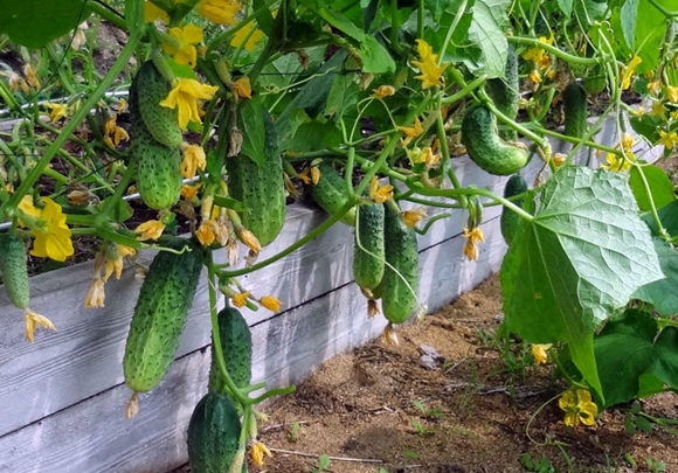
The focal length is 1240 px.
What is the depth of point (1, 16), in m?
0.787
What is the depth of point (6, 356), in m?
0.953
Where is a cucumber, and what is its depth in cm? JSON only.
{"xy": [161, 314], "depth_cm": 93.1}
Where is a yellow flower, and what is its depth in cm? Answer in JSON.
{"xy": [52, 234], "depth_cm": 78.5}
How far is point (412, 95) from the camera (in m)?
1.094
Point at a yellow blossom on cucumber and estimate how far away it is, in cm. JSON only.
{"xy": [188, 99], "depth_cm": 76.1}
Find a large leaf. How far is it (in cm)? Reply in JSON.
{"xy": [576, 261], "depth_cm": 90.9}
